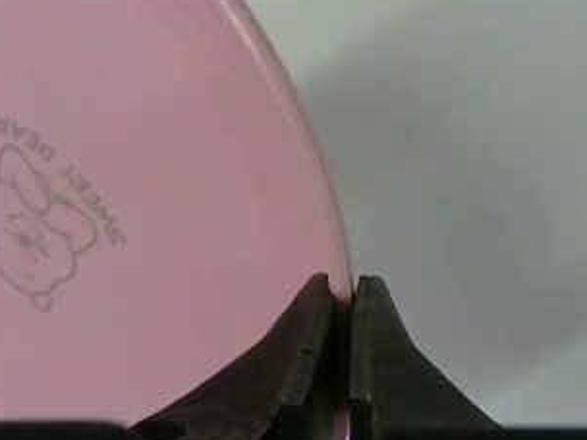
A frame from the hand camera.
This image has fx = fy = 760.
Estimate how far from the lens the point at [533, 371] is. Answer in m. Answer: 0.390 m
depth check: the point at [474, 180] beyond the point at [165, 99]? Write 1 for yes and 0 for no. Answer: 1
What's the camera's distance to the point at [392, 134]? Answer in m. Answer: 0.440 m
